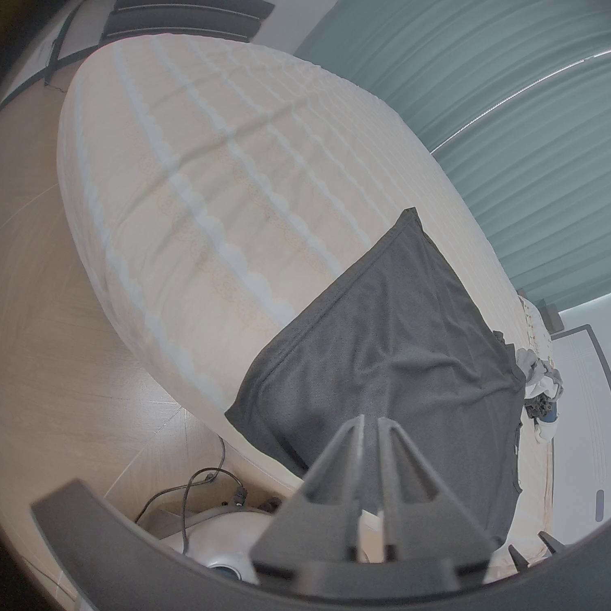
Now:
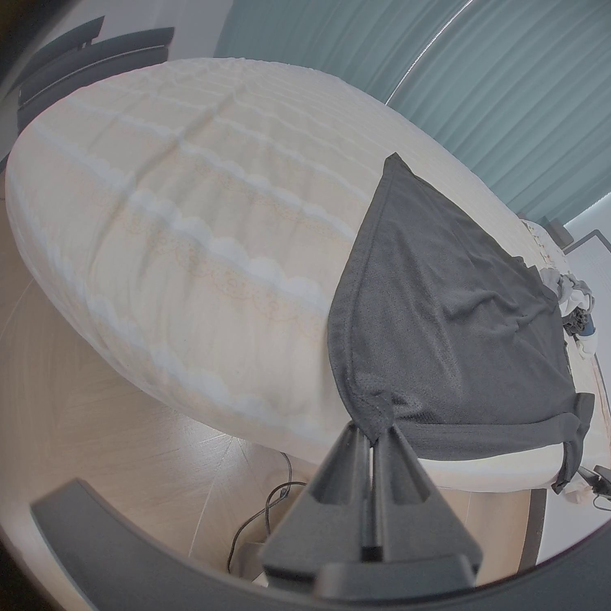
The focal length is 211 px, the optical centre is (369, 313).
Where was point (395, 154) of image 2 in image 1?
[413, 208]
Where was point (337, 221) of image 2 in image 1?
[332, 259]
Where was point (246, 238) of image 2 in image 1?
[251, 251]
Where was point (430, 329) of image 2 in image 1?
[378, 375]
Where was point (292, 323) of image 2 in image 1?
[261, 334]
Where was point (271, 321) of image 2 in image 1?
[246, 327]
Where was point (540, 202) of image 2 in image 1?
[543, 284]
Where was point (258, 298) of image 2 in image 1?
[242, 305]
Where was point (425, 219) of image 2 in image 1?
[414, 277]
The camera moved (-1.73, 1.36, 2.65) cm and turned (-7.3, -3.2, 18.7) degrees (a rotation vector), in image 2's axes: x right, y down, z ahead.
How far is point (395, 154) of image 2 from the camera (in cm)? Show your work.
Match in image 1: (413, 208)
Lens distortion: too large to triangulate
Estimated depth ≈ 32.6 cm
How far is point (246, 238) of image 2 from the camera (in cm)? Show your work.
Match in image 1: (251, 251)
Lens distortion: too large to triangulate
Estimated depth ≈ 12.4 cm
